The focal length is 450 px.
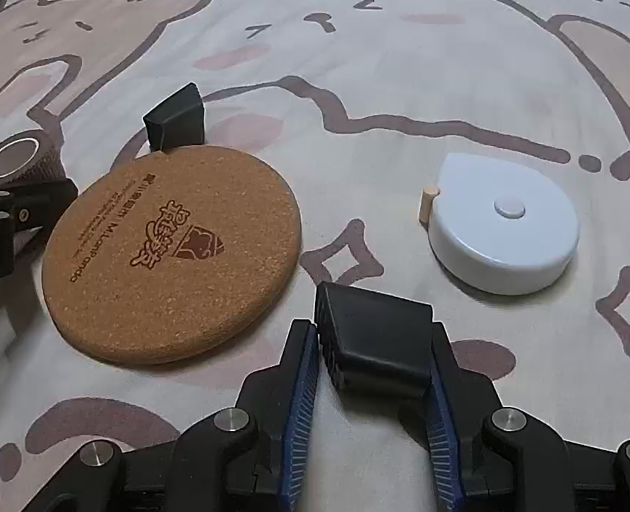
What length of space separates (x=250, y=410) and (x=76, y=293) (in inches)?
3.23

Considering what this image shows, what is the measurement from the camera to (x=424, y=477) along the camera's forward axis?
9.9 cm

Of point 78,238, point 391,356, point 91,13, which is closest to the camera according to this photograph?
point 391,356

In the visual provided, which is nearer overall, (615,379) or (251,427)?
(251,427)

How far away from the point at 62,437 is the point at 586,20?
421 mm

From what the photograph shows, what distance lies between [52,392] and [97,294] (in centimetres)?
3.5

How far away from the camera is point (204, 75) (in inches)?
9.48

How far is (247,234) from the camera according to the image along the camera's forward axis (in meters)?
0.14

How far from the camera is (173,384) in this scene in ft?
0.39

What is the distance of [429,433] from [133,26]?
0.37 metres

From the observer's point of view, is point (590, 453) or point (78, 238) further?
point (78, 238)

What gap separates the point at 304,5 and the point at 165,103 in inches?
7.00

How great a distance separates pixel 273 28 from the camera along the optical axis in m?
0.28

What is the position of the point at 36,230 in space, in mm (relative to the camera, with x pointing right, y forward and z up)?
(-115, 159, 8)

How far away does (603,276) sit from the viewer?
0.13 meters

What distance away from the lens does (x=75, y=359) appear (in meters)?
0.12

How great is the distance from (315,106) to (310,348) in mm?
133

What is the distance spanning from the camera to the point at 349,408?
4.43 inches

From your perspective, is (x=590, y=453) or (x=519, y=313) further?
(x=519, y=313)

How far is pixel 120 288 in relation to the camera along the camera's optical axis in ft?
0.44

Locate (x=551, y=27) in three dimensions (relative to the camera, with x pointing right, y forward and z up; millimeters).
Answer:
(172, 267, 168)

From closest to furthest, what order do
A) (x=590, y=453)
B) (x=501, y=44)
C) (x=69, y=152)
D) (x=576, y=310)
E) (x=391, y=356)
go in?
(x=590, y=453)
(x=391, y=356)
(x=576, y=310)
(x=69, y=152)
(x=501, y=44)

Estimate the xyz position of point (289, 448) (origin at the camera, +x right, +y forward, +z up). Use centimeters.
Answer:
(-0.5, 7.7, -3.5)
